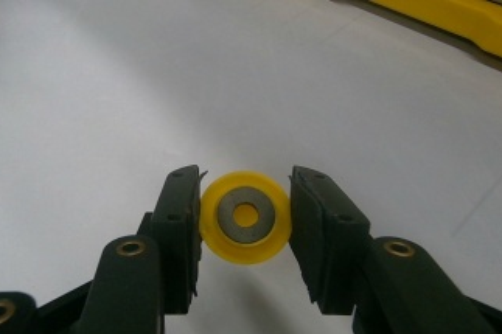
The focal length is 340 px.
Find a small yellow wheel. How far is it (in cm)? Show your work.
Location: (244, 227)
Edges: (245, 171), (245, 263)
Apparent size = 263 − 171 = 92 px
Actual size ≈ 2.4 cm
Distance = focal length × actual size / apparent size = 340 × 2.4 / 92 = 8.9 cm
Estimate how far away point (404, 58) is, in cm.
19.6
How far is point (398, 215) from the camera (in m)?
0.141
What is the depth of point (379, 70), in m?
0.192
